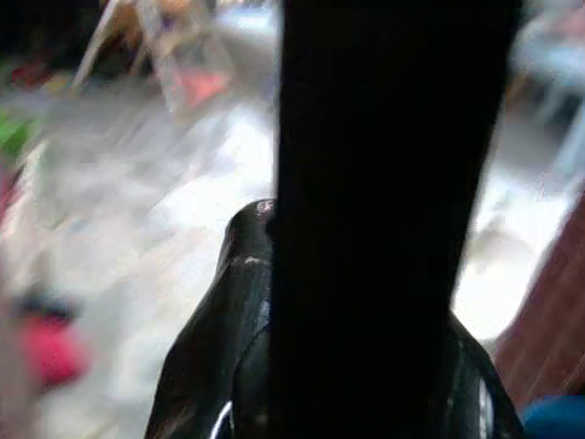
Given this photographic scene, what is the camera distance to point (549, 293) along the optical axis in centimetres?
90.2

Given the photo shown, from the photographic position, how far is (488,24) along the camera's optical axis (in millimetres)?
49

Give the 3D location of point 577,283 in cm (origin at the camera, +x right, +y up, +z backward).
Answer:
(47.7, -10.8, -84.3)

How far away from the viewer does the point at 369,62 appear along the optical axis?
51 mm

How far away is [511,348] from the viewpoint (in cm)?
100.0

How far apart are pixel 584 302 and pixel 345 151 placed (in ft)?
3.03

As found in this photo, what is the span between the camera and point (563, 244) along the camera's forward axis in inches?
34.21

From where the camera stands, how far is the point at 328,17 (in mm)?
51

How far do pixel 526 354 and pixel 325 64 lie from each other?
3.441 ft

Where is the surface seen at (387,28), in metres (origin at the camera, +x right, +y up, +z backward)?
(0.010, 0.019, -0.050)

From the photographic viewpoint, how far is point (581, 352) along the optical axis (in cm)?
83.8

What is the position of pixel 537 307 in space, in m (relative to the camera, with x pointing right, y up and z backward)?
(0.455, -0.164, -0.932)

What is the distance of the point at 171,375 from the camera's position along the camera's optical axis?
6.6 centimetres

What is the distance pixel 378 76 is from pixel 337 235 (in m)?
0.02

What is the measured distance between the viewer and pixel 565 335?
873mm
